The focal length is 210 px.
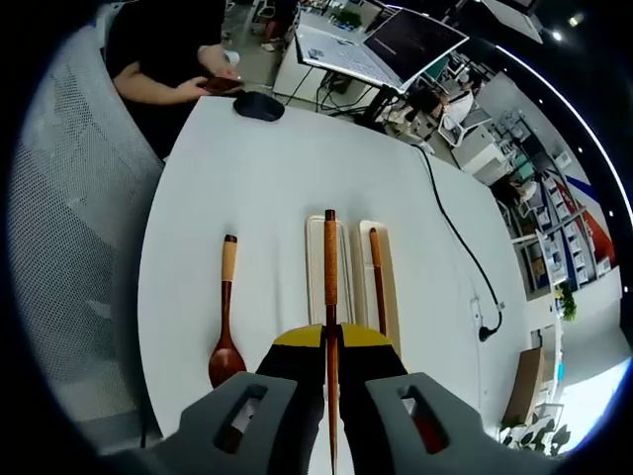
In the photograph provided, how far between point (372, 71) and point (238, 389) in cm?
60.0

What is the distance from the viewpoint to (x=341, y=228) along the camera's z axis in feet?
0.998

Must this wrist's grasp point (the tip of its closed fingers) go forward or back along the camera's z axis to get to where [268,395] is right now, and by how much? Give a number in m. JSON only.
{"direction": "back", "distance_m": 0.077}

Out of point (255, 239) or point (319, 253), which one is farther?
point (319, 253)

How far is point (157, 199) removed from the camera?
20.9 cm

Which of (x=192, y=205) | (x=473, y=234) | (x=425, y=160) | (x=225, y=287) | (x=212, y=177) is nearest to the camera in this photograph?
(x=225, y=287)

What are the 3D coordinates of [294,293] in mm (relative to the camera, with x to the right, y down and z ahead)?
(-36, 70, 237)

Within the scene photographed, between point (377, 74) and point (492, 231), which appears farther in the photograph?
point (492, 231)

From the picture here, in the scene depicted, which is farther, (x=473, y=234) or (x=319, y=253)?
(x=473, y=234)

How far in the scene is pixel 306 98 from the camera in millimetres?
1778

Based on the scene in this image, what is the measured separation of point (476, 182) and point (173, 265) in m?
1.015

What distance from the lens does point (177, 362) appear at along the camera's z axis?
0.482ft

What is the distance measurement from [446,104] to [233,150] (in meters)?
2.281

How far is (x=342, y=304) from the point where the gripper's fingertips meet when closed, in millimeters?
131

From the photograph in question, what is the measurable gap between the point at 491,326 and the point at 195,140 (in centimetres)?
75.4

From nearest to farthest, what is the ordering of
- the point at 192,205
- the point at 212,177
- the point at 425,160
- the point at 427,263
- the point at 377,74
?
the point at 192,205
the point at 212,177
the point at 427,263
the point at 377,74
the point at 425,160

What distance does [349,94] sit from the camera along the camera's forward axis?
77.23 inches

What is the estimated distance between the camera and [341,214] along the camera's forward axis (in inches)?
12.54

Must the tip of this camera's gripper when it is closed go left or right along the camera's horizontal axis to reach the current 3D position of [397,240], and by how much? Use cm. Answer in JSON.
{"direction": "right", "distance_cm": 11.2}

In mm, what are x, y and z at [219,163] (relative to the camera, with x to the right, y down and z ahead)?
(-156, -103, 269)

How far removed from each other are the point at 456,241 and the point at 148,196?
640mm

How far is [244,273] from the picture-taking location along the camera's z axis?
22.4 centimetres

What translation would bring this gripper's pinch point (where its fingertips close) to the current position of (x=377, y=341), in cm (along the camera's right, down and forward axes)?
(1.3, -0.4, -4.1)

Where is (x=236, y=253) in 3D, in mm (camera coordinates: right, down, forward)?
(-103, 24, 229)

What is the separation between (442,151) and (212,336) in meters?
3.349

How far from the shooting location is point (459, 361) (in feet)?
0.939

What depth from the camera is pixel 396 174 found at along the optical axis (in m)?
0.433
